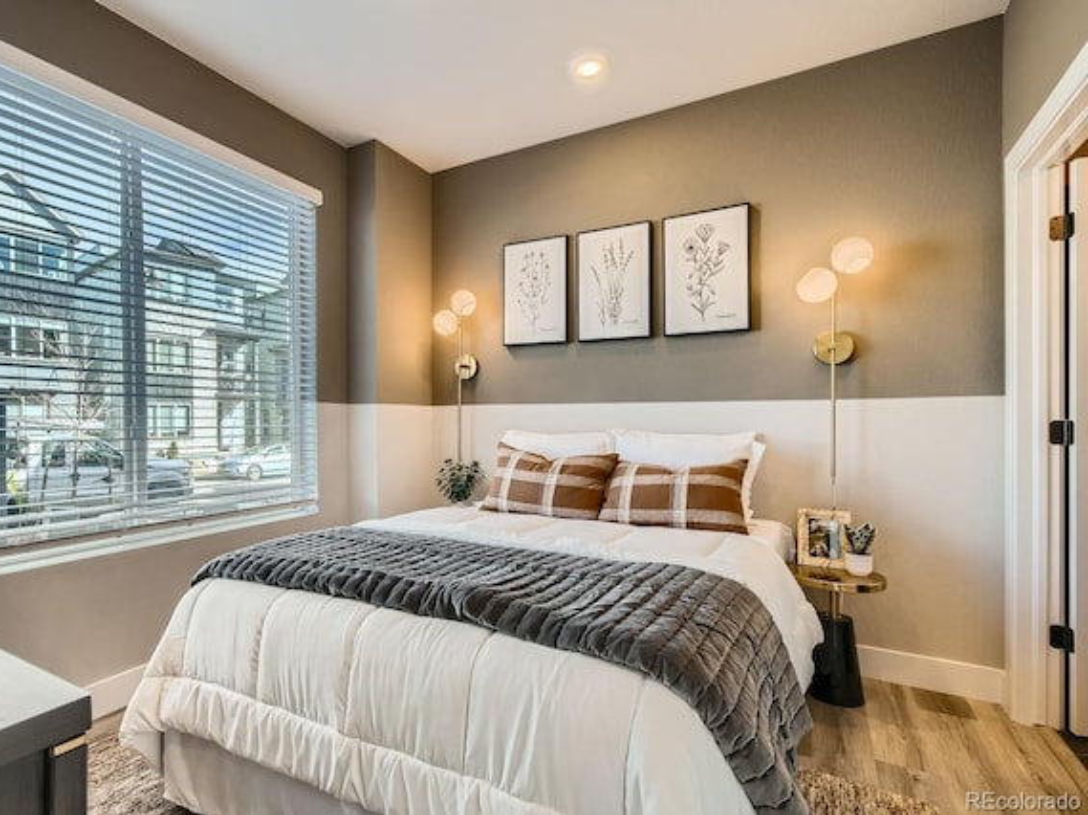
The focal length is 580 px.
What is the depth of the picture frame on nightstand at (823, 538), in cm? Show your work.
Edges: (824, 508), (824, 568)
True size ~ 25.2 cm
Size in the image = 568 - 508 = 60 px
Depth = focal length * true size / size in the image = 580 * 25.2 / 60 = 243.6 cm
